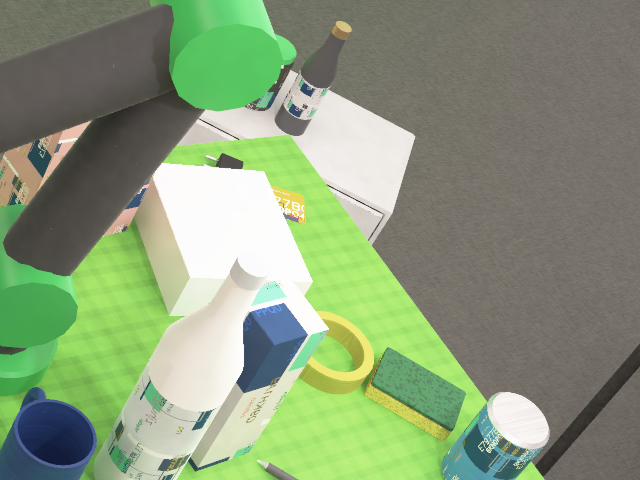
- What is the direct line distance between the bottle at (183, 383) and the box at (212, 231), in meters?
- Approx. 0.36 metres
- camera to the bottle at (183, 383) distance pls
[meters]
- Approx. 1.25 metres
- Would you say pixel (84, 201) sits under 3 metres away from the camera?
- Yes
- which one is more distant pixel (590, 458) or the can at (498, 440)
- Pixel (590, 458)
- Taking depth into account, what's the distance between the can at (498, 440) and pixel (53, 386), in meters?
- Approx. 0.45 metres
